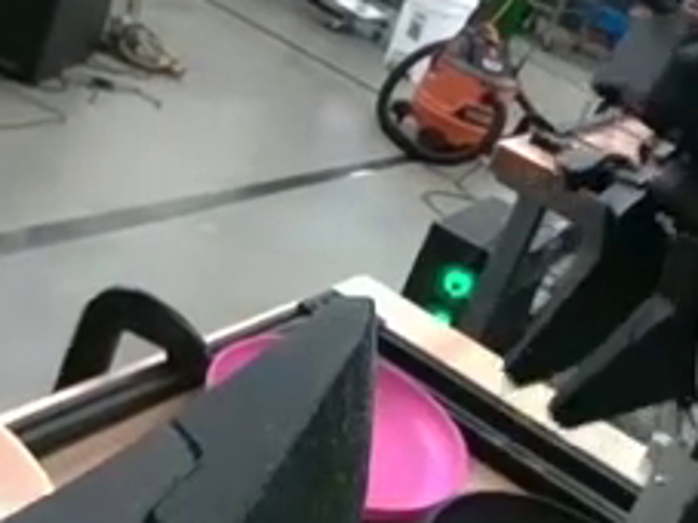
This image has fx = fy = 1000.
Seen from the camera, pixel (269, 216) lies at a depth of 351.6 cm.
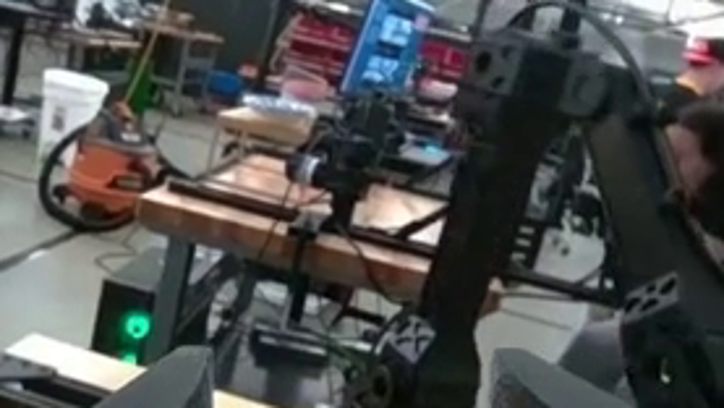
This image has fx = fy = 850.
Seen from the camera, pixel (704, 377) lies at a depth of 49.2 cm.
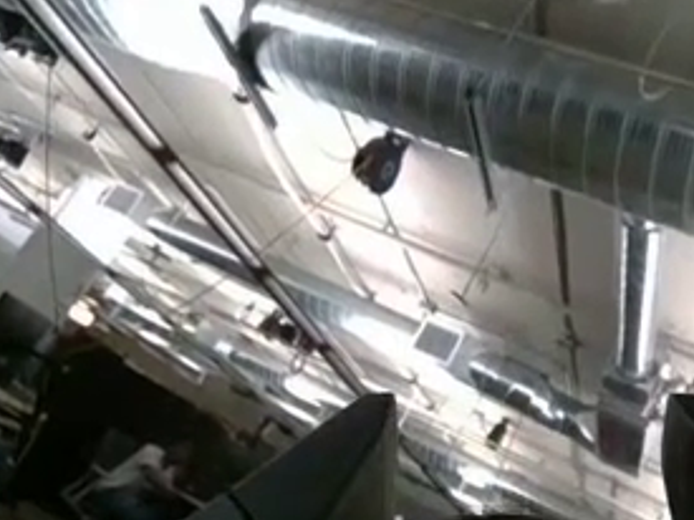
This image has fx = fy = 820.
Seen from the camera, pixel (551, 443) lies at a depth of 569.7 cm.
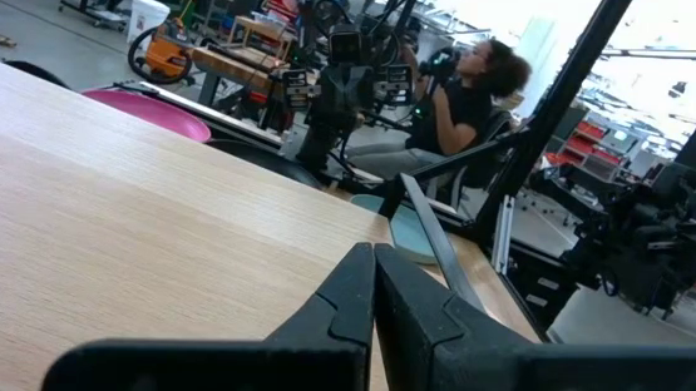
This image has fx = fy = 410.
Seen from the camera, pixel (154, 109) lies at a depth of 70.6 cm.
